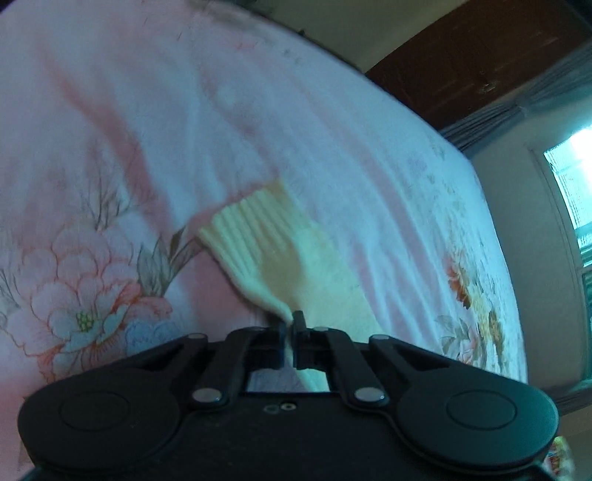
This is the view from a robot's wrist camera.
> Note to self: check how much farther the spot at pixel (430, 109) is from the camera than the spot at pixel (520, 266).
1: 1.0 ft
2: 1.8 ft
1
> Work out how far the spot at pixel (371, 70) is from the camera's viewpoint.
1: 6.1 ft
2: 3.9 ft
3: 2.5 ft
4: 1.6 ft
1
> At what distance from the camera does the spot at pixel (436, 84) appear?
1: 4.9 ft
2: 1.4 ft
3: 2.6 ft
4: 0.7 ft
1
> checking depth order, the spot at pixel (380, 150) or the spot at pixel (439, 163) nearer the camera?
1: the spot at pixel (439, 163)
2: the spot at pixel (380, 150)
2
